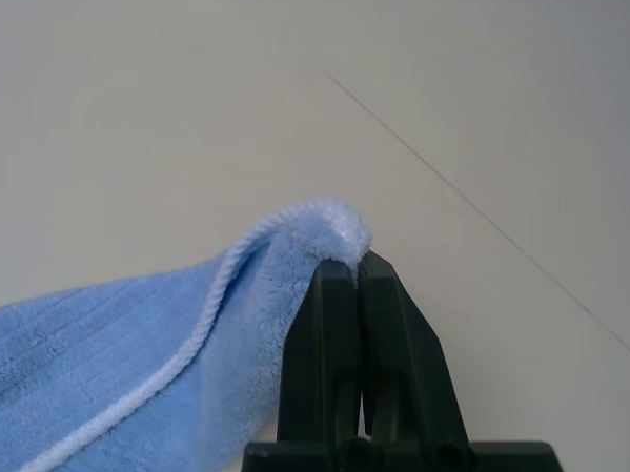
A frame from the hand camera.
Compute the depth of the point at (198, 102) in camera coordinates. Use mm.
296 mm

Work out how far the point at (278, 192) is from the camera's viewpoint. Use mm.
291 mm

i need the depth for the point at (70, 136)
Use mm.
263 mm

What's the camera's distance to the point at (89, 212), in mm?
253 mm

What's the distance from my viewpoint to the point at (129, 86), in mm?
285 mm

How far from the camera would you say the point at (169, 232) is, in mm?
262 mm

